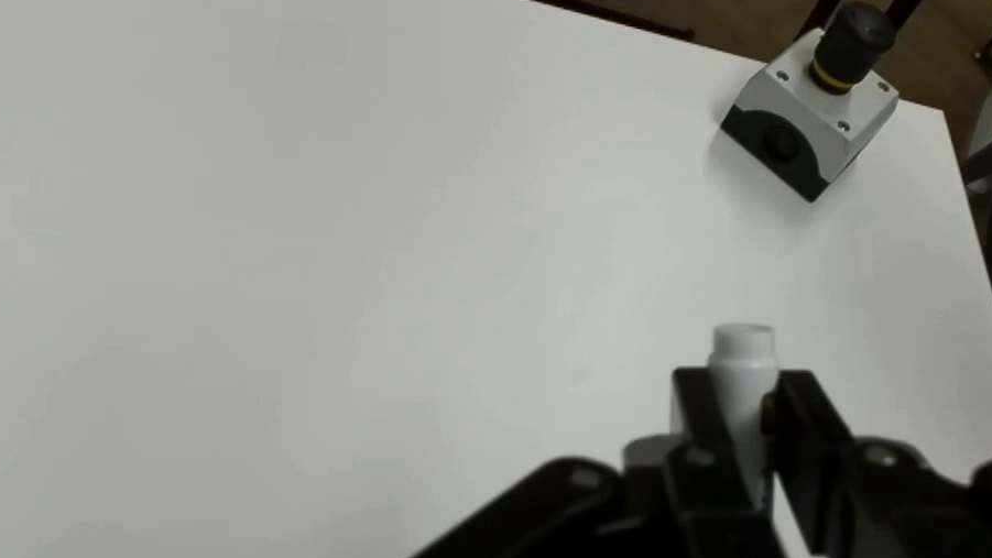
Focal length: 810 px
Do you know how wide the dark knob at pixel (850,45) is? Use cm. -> It's about 3.5 centimetres across.
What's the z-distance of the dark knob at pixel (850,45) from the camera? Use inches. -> Its depth is about 18.3 inches.
